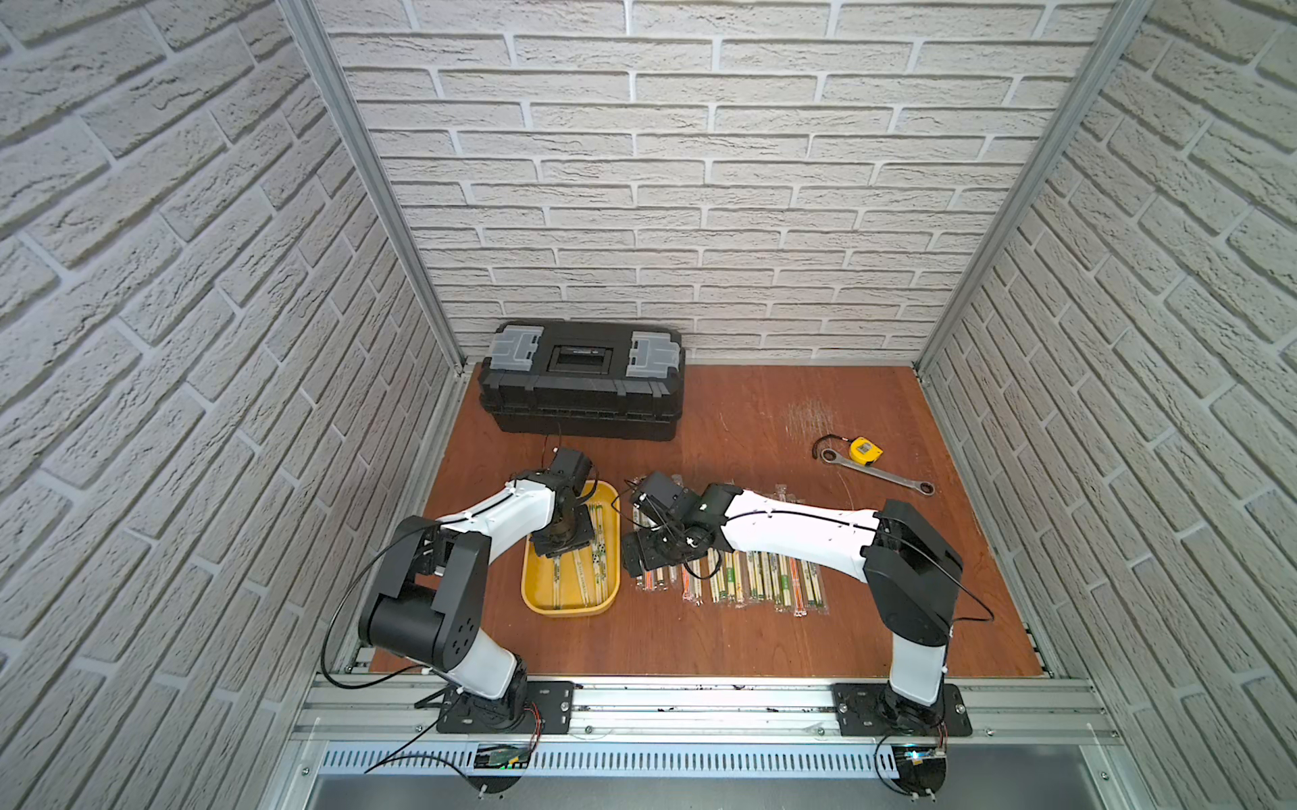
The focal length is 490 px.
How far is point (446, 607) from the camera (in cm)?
45.1
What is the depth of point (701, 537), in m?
0.613
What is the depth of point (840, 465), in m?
1.043
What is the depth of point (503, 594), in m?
0.871
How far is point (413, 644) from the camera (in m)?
0.447
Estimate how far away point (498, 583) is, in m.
0.885
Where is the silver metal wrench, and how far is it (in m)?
(832, 457), 1.053 m
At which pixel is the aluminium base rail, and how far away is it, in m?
(729, 730), 0.750 m
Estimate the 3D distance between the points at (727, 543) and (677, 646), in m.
0.313
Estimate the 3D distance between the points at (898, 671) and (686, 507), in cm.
33.8
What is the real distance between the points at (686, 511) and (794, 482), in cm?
42.2
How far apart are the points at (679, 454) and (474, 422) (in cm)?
46.7
